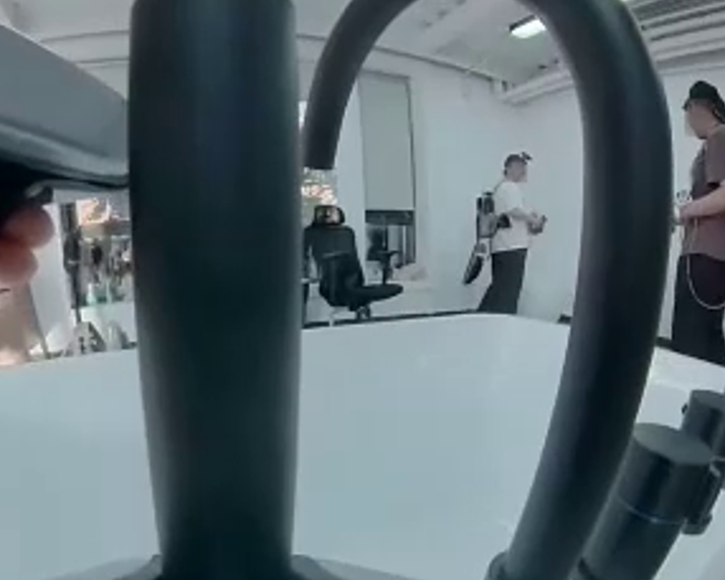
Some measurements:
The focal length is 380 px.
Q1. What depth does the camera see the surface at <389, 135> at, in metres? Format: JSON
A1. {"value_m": 4.0}

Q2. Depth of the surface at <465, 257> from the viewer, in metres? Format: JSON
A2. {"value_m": 4.4}

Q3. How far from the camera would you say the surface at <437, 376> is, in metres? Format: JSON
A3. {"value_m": 0.9}

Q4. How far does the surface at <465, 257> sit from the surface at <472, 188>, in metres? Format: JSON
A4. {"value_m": 0.7}

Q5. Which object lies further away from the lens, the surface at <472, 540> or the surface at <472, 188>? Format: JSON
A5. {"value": "surface at <472, 188>"}

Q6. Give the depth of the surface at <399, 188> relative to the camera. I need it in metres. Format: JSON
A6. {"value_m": 4.1}

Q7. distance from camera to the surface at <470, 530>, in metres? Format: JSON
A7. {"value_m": 0.8}

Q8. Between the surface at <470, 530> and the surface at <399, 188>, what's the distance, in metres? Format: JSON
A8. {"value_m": 3.7}

